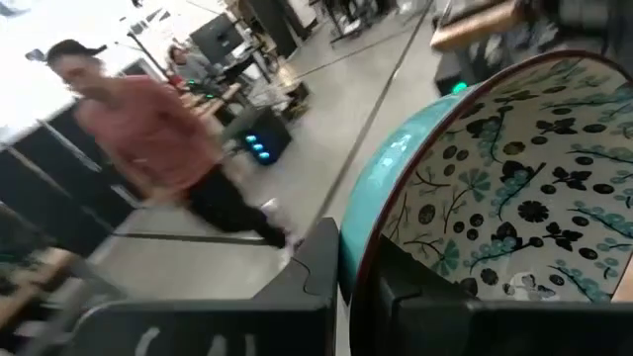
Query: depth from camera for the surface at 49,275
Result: 2.458 meters
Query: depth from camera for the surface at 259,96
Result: 4.425 meters
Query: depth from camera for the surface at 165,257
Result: 3.290 meters
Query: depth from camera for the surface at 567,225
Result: 0.141 meters
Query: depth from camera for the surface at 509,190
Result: 0.143 meters
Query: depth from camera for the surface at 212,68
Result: 3.764 meters
